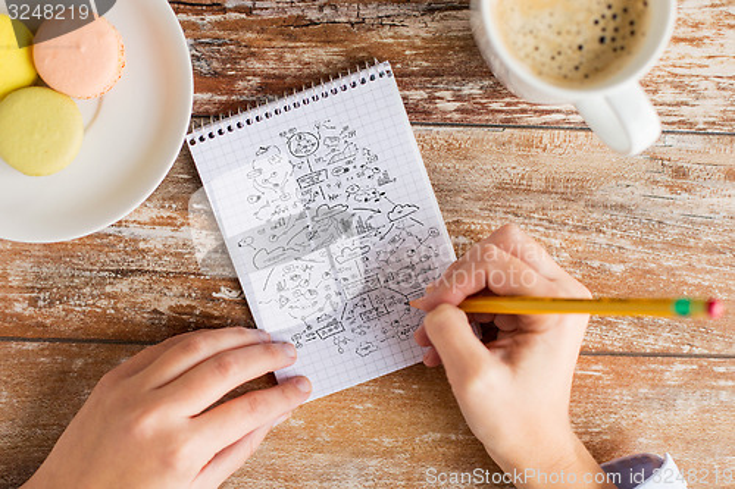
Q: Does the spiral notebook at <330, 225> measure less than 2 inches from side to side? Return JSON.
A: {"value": false}
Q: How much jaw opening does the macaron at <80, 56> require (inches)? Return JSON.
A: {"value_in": 1.8}
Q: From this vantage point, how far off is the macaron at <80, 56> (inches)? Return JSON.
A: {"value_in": 18.3}
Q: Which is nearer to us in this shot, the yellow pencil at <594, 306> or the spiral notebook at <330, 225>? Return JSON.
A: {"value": "yellow pencil"}
